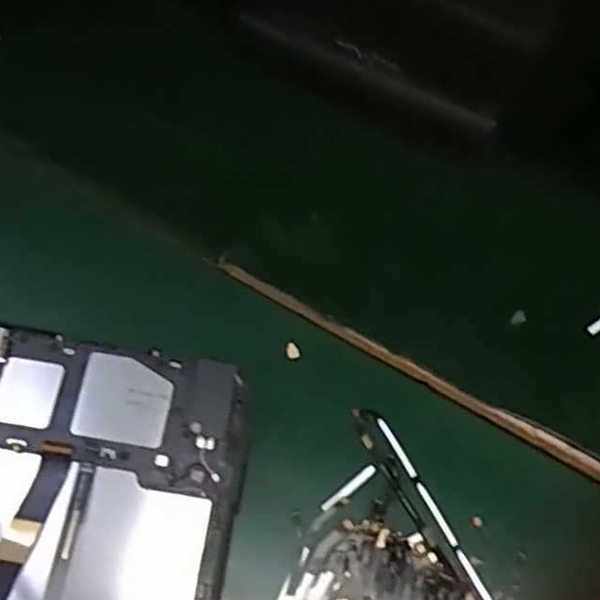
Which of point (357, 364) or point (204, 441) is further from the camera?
point (357, 364)

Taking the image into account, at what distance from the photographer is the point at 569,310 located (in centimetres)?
39.3

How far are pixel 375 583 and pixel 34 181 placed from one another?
0.930 ft

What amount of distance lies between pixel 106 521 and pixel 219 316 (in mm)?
141

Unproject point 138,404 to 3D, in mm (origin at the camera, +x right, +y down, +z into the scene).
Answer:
(-75, 49, 334)

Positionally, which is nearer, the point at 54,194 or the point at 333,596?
the point at 333,596

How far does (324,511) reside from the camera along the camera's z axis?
34.3 centimetres

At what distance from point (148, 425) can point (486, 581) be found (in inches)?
6.74

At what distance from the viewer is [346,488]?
348 millimetres

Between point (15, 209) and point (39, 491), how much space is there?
166 millimetres

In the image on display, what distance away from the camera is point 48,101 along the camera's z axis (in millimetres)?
511

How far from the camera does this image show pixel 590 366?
0.383 meters

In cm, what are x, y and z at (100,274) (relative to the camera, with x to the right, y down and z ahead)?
(-10.7, -1.3, 39.1)

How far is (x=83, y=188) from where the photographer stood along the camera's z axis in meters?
0.431

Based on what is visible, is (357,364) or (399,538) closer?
(399,538)

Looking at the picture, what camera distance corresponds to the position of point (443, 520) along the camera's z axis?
0.346m

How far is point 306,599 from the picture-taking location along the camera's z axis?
1.058 feet

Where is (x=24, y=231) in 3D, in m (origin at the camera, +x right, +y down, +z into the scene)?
(-0.149, -0.037, 0.393)

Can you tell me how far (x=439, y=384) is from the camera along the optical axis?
367 mm

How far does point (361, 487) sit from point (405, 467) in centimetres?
2.5

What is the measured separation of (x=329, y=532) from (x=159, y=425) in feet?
0.306
